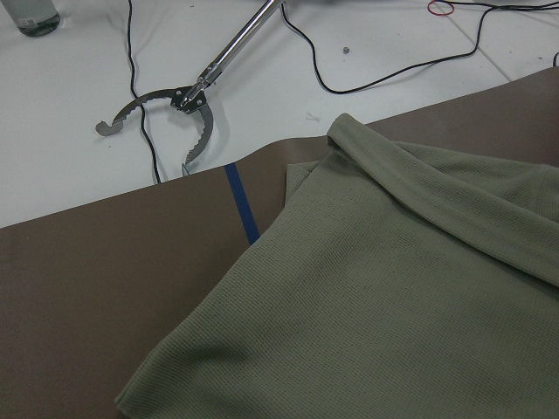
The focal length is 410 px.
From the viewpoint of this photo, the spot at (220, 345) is 0.270 m away.
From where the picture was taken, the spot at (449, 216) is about 0.326 m away.
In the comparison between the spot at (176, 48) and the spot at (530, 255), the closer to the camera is the spot at (530, 255).
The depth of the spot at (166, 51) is 0.631 m.
